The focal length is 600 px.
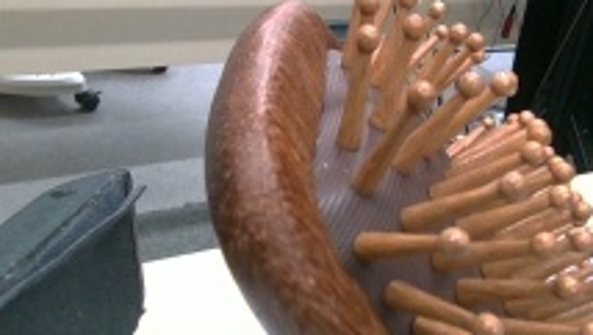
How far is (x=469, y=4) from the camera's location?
5.010 ft

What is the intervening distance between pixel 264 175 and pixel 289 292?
0.50 inches

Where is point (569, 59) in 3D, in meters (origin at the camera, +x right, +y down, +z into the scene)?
(0.611, -0.242, 1.283)

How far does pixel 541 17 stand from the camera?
4.233 ft

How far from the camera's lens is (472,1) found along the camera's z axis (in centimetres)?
152.4

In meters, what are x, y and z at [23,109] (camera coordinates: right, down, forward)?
(-0.756, -0.164, 1.760)

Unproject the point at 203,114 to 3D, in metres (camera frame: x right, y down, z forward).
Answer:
(-0.270, -0.158, 1.828)

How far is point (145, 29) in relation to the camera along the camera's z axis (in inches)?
50.59

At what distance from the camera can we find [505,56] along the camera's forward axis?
1682 millimetres

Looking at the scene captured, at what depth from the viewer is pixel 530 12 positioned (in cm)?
129.6

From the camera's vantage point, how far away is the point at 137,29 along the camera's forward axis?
1.28 metres

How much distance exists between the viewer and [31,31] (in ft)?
3.97

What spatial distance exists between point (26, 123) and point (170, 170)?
455 millimetres

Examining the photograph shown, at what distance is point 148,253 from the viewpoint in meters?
1.29
